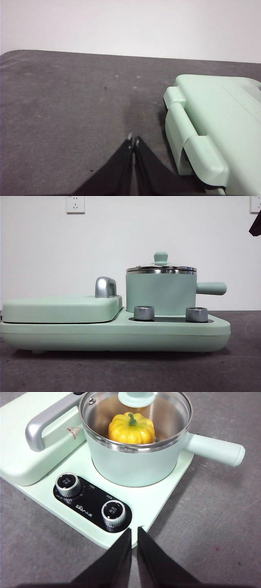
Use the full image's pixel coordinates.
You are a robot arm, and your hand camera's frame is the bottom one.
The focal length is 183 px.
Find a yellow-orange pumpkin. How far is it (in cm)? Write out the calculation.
Location: (131, 428)
Endpoints: (108, 428), (153, 428)
Size in the image = 153 - 108 = 45 px
Actual size ≈ 7.4 cm
Distance = focal length * actual size / size in the image = 183 * 7.4 / 45 = 30.1 cm
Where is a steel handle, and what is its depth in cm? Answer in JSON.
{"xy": [45, 424], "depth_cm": 27.1}
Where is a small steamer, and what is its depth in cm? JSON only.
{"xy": [138, 461], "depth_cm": 24.1}
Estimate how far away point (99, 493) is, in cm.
28.5
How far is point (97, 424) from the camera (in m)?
0.295
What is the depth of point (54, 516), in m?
0.326
